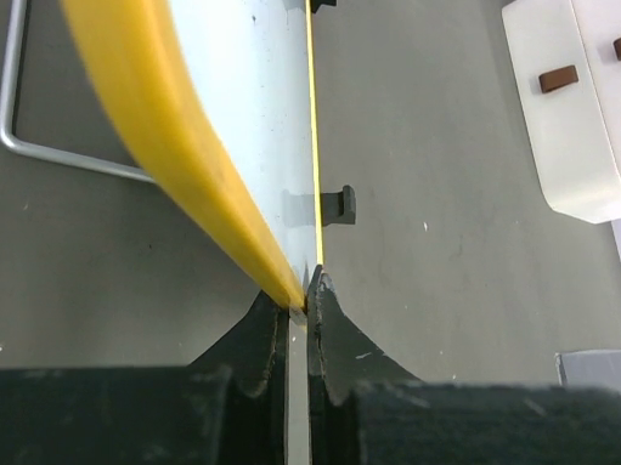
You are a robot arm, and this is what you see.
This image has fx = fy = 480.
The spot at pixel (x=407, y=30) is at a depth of 0.407 meters.
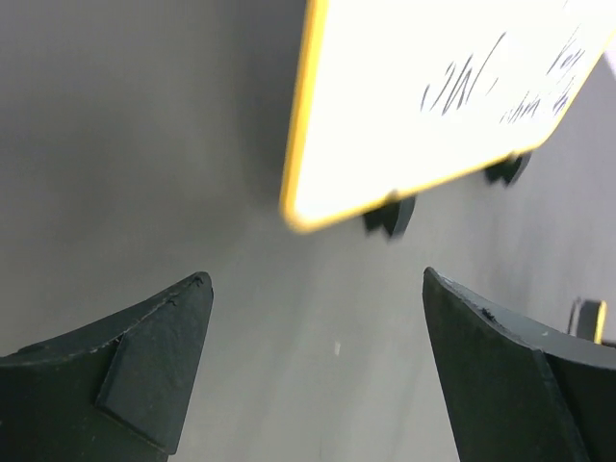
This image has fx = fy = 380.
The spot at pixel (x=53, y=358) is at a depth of 0.063 meters.
